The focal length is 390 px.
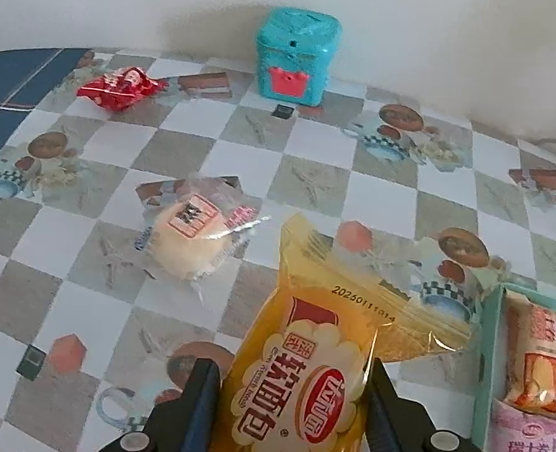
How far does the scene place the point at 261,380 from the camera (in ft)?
0.304

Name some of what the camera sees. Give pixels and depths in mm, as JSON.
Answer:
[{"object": "red candy", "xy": [119, 87], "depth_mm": 368}, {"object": "teal toy box", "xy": [297, 55], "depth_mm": 357}, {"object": "yellow bread packet", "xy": [306, 398], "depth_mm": 88}]

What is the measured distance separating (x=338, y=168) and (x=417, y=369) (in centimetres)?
19.6

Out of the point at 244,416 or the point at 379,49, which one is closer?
the point at 244,416

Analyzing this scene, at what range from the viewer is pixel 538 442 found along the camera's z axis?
0.604 ft

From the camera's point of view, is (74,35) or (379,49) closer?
(379,49)

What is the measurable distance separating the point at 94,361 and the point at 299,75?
0.322 meters

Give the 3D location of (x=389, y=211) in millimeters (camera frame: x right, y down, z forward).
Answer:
(99, -14, 338)

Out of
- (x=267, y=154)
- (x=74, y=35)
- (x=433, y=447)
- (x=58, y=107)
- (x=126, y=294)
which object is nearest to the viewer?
(x=433, y=447)

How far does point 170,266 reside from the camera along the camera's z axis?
252 millimetres

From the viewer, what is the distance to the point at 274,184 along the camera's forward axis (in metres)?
0.346

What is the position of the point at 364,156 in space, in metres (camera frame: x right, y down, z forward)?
(0.085, -0.070, 0.377)

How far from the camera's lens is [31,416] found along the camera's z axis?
0.210 meters

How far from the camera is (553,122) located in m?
0.401

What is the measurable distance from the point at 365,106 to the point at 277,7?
0.156 meters

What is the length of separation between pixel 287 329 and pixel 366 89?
411mm

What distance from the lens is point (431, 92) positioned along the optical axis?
1.419 ft

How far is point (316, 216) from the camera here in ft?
1.074
